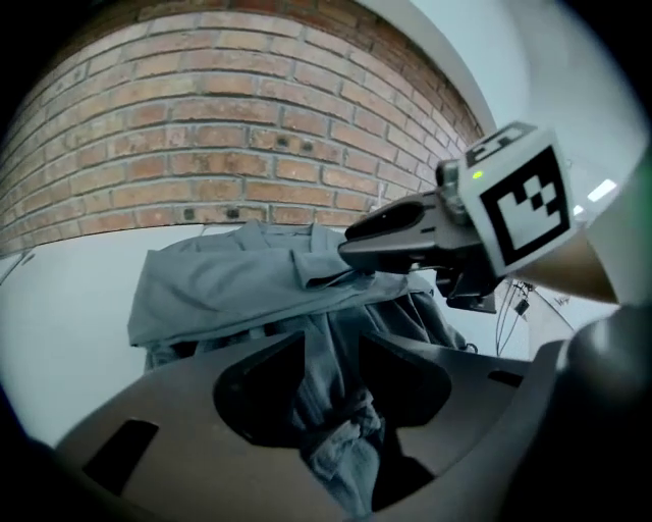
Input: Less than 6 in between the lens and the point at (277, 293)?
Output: nope
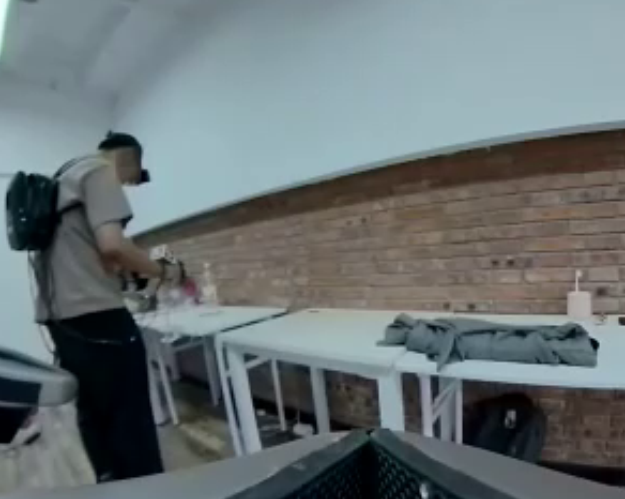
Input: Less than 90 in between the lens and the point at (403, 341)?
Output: yep
